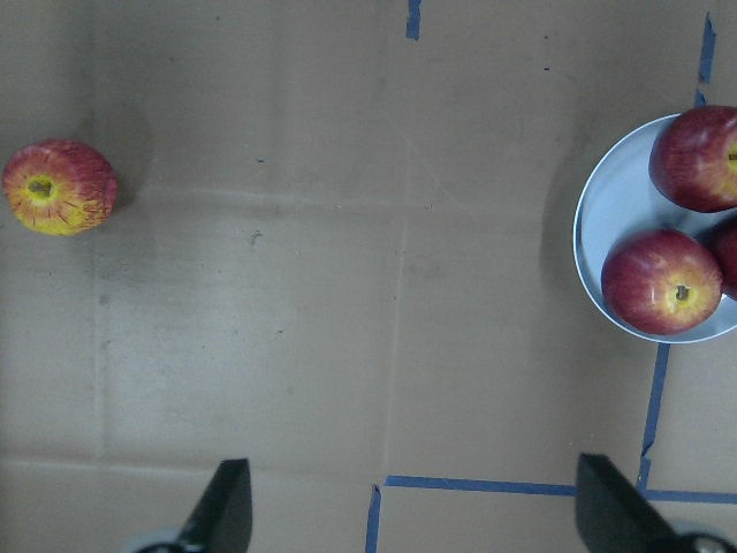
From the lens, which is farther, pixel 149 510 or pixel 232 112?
pixel 149 510

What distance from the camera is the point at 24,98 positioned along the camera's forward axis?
418mm

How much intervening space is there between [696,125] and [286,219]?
0.31m

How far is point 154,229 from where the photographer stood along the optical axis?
0.43m

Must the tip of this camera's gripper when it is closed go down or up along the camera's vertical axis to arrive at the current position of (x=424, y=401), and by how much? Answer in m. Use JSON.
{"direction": "down", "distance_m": 0.048}

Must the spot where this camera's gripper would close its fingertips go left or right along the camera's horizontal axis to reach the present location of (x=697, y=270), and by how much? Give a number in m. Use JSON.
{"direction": "right", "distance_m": 0.218}

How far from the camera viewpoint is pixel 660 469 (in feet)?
1.54

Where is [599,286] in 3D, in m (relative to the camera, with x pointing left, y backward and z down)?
(-0.188, -0.437, 0.007)

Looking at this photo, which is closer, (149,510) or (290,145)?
(290,145)

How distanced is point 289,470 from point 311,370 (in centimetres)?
9.3

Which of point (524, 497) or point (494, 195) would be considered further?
point (524, 497)

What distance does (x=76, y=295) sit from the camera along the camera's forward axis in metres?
0.44

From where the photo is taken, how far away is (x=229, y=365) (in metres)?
0.45

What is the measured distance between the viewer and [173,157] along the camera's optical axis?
16.76 inches

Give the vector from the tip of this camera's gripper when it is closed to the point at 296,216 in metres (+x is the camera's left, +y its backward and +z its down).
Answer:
(0.072, -0.273, -0.108)

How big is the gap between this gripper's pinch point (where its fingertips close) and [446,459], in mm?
327

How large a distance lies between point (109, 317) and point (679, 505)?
52.3 centimetres

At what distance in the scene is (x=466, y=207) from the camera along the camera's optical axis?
0.43 metres

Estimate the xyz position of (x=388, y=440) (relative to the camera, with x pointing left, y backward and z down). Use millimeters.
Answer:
(-16, -463, 141)

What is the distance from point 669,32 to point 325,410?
1.353 feet

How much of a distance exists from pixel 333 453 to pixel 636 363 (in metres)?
0.27

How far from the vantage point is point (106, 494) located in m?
0.47

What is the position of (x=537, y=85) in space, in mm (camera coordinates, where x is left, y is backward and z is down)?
(-132, -422, -152)

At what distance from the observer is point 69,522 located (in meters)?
0.47

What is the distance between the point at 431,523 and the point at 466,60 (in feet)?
1.29
